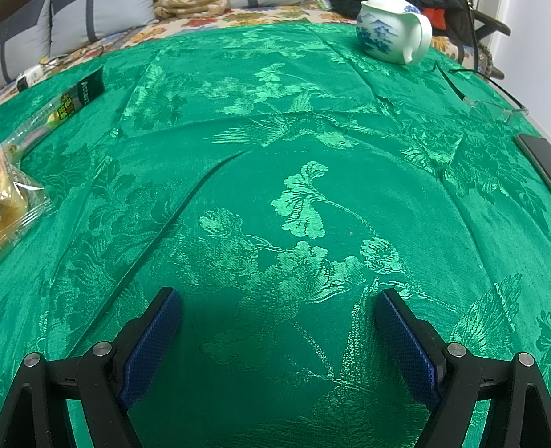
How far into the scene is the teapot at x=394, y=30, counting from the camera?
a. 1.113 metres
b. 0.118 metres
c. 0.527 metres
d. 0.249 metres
d
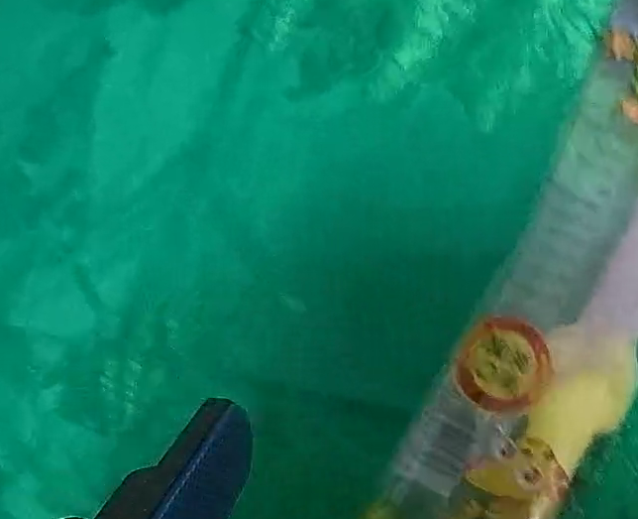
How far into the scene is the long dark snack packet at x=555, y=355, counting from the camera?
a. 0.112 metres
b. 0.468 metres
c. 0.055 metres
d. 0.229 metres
a
